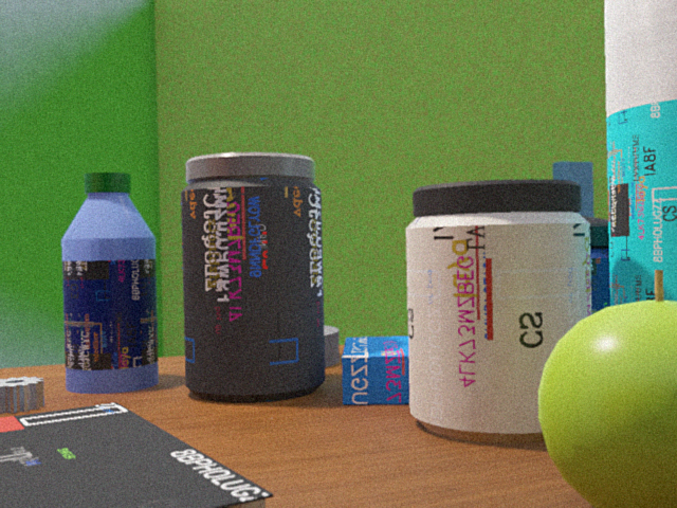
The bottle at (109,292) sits 18.4 in from the camera.
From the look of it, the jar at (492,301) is 12.7 in from the camera.
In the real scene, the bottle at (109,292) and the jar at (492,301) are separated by 10.1 in, point to point.
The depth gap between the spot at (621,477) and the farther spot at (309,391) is 9.3 in.
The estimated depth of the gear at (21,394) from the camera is 16.4 in.
